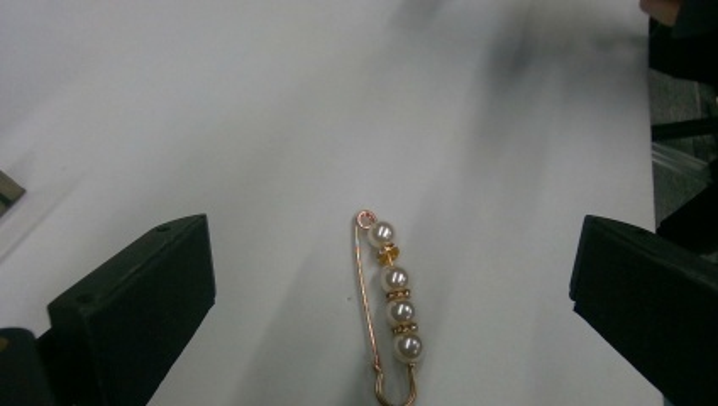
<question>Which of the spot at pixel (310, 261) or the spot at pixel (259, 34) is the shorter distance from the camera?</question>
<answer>The spot at pixel (310, 261).</answer>
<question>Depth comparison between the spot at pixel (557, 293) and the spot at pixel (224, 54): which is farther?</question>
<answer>The spot at pixel (224, 54).</answer>
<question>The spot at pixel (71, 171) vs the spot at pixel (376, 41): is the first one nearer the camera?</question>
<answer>Yes.</answer>
